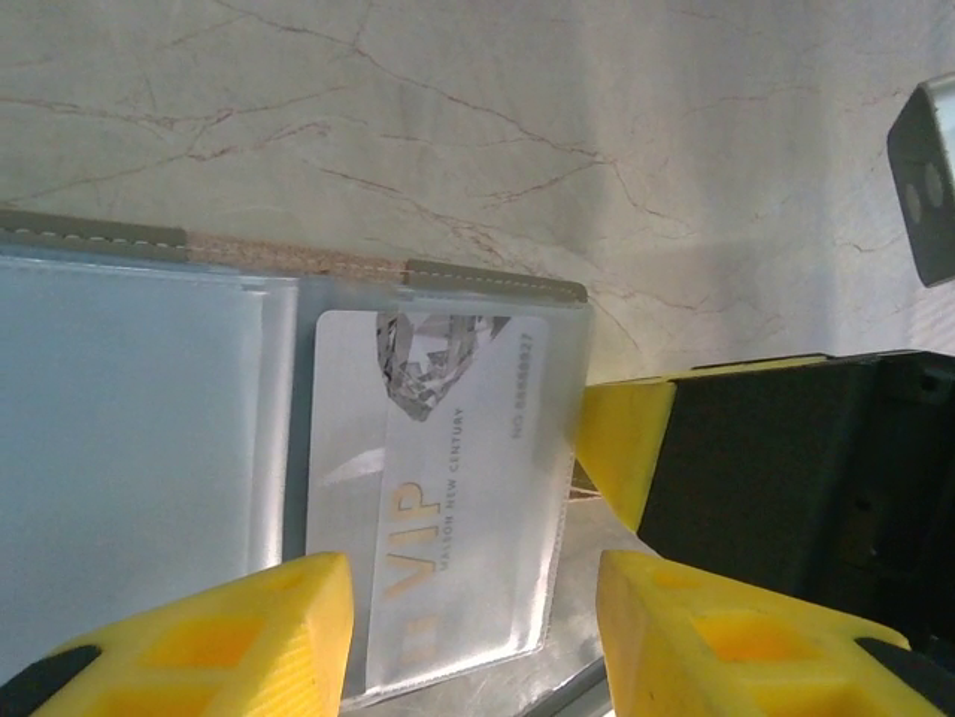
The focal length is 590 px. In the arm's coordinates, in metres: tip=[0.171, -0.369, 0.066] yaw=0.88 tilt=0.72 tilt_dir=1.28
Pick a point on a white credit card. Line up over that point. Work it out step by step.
White credit card: pixel (426, 402)
Spot straight below the gripper: (363, 506)
Offset right in the image ~ 0.015 m
Offset up in the image ~ 0.020 m
Image right, in the arm's axes = (cos(yaw), sin(yaw)) = (cos(0.88), sin(0.88)) = (0.637, 0.771)
Image up, in the arm's axes = (-sin(yaw), cos(yaw)) = (-0.771, 0.637)
Move = offset right * image right + offset up * image up = 0.015 * (0.637, 0.771) + 0.020 * (-0.771, 0.637) = (-0.006, 0.024) m
Target = tip + move = (0.171, -0.369) + (-0.006, 0.024) = (0.165, -0.345) m
Distance to move = sqrt((-0.006)**2 + 0.024**2) = 0.025 m
Lined up before moving (within 0.02 m)? 0.025 >= 0.02, so no
